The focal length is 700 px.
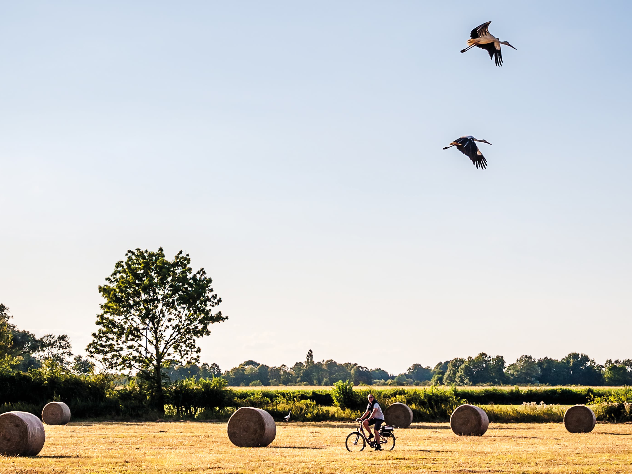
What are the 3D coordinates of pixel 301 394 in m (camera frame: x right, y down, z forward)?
(-1.20, 13.24, 58.93)

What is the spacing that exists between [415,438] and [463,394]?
3221cm

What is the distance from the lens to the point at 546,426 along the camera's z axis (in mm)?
35622

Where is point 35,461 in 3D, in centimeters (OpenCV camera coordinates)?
(-736, 588, 1823)

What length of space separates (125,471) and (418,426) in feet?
74.6

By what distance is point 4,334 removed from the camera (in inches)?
2518

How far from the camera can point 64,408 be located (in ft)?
120

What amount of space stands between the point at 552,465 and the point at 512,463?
39.2 inches

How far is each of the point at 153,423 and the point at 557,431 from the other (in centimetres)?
2130

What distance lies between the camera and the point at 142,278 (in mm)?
48317

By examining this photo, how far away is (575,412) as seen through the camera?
3150 cm

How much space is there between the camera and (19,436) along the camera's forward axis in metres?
19.9

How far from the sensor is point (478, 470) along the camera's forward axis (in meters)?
16.6

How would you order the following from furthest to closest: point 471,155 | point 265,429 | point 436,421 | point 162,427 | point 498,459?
1. point 436,421
2. point 162,427
3. point 265,429
4. point 498,459
5. point 471,155

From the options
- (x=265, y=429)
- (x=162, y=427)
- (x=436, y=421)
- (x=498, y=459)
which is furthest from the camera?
(x=436, y=421)

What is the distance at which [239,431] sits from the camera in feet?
77.5

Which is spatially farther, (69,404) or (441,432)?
(69,404)

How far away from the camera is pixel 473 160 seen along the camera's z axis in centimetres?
1620

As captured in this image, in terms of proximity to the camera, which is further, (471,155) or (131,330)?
(131,330)

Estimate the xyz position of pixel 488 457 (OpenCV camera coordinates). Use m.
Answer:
(4.83, 6.16, 19.63)

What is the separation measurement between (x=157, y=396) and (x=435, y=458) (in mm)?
31700

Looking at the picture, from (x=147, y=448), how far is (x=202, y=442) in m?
2.91

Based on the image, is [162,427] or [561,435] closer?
[561,435]
